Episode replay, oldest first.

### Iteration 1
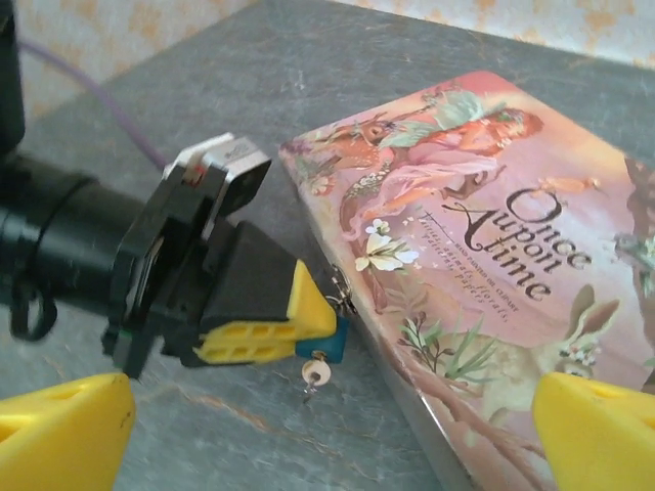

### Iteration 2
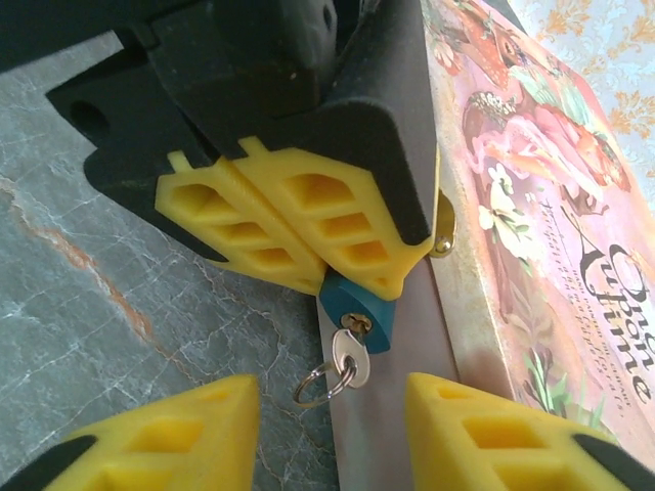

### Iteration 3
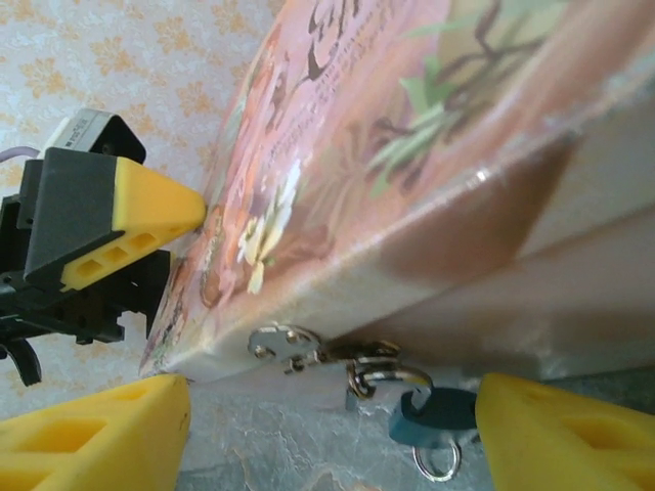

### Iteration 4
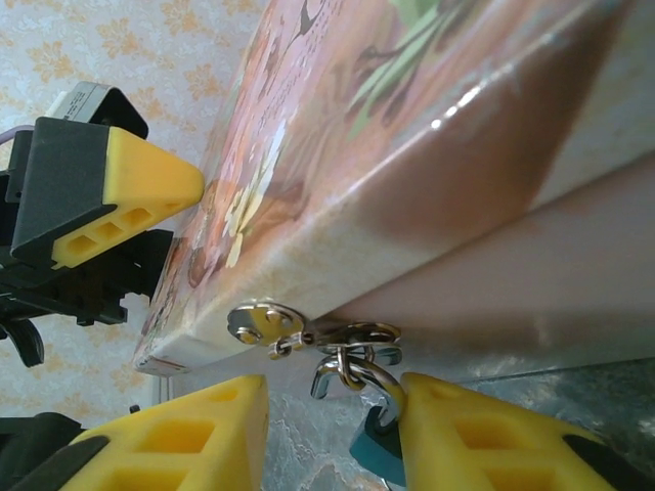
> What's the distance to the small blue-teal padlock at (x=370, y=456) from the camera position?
0.102m
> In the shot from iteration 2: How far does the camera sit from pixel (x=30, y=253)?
0.138m
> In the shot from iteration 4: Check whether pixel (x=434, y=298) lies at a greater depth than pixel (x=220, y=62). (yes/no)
no
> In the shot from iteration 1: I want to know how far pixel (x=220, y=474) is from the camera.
0.235m
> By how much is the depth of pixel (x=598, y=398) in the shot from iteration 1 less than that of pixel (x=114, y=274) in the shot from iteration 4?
0.150m
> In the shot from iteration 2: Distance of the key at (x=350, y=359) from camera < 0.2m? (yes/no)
yes
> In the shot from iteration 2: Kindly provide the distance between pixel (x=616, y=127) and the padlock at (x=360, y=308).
0.518m
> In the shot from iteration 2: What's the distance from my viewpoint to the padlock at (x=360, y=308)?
0.097m
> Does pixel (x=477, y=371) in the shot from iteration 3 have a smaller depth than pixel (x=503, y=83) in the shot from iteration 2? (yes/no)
yes
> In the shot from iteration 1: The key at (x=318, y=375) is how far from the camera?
0.208m
